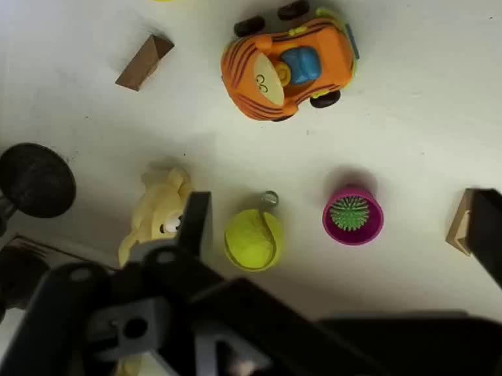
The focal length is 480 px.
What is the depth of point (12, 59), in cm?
50.6
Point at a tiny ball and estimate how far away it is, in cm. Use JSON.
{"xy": [349, 213], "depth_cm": 49.1}
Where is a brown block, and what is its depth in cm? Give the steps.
Location: (145, 62)
Opposite edges: (125, 87), (165, 36)
Size in pixels = sqrt((165 - 125)^2 + (87 - 36)^2) = 65 px
Actual size: about 6.5 cm
Distance from the camera = focal length * actual size / size in pixels = 480 * 6.5 / 65 = 48.0 cm
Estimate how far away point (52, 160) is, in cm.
54.9
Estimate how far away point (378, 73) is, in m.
0.447
